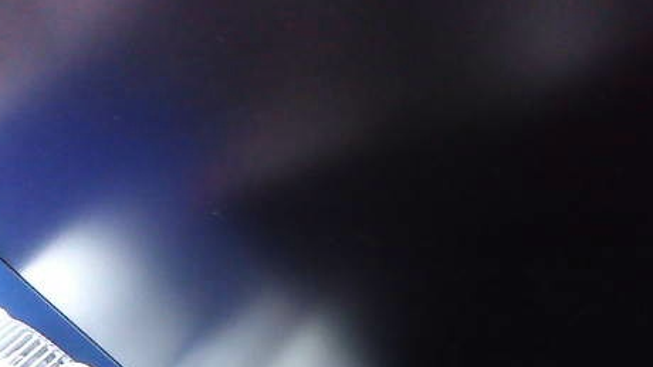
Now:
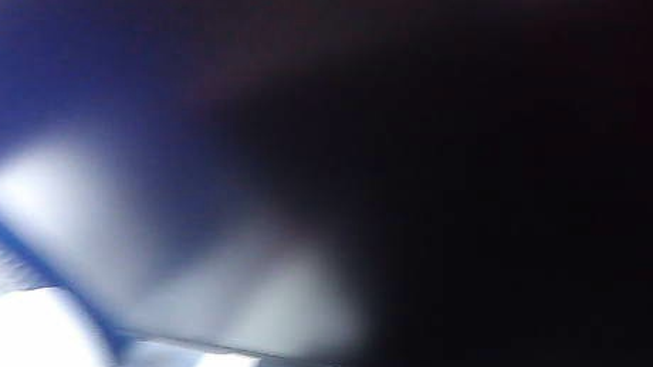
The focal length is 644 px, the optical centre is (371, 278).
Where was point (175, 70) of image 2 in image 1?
[174, 184]
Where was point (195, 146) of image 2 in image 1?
[195, 242]
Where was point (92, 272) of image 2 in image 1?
[119, 346]
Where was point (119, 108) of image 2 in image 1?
[133, 212]
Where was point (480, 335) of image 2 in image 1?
out of view
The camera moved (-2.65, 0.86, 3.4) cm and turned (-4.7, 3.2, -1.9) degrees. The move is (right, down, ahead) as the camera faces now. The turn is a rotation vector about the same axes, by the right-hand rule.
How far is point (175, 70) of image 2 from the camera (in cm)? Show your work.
Match in image 1: (174, 184)
Lens distortion: small
With the camera's turn undone = (174, 184) rotated by (4.7, -3.2, 1.9) degrees = (135, 120)
Parallax in y = 120 - 70 = 50 px
Pixels from centre = 120 - 278 = -158 px
Depth = (focal length × move down - pixels from centre × move ahead) / parallax = (644 × 0.86 - (-158) × 3.4) / 50 = (553.84 - (-537.2)) / 50 = 1091.04 / 50 = 21.8 cm
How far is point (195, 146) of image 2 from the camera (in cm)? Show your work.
Match in image 1: (195, 242)
Lens distortion: small
With the camera's turn undone = (195, 242) rotated by (4.7, -3.2, 1.9) degrees = (156, 181)
Parallax in x = 156 - 195 = -39 px
Pixels from centre = 156 - 371 = -215 px
Depth = (focal length × move right - pixels from centre × move ahead) / parallax = (644 × (-2.65) - (-215) × 3.4) / (-39) = (-1706.6 - (-731)) / (-39) = -975.6 / (-39) = 25.0 cm
